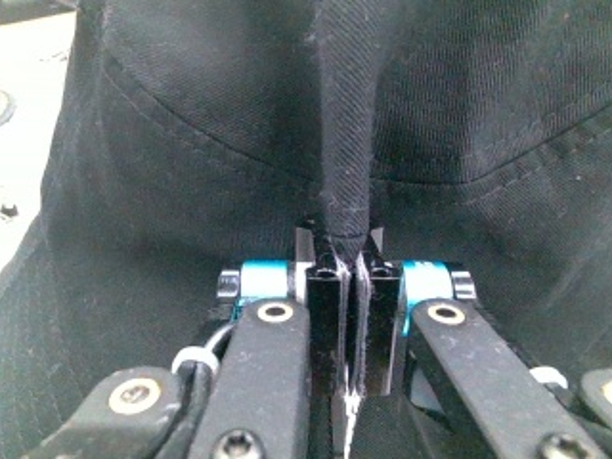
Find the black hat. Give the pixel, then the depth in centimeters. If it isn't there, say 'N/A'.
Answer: (176, 144), 9.4cm
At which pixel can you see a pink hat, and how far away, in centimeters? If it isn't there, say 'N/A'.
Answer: N/A
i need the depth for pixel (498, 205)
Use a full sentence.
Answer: The estimated depth of pixel (498, 205) from the camera is 11.0cm.
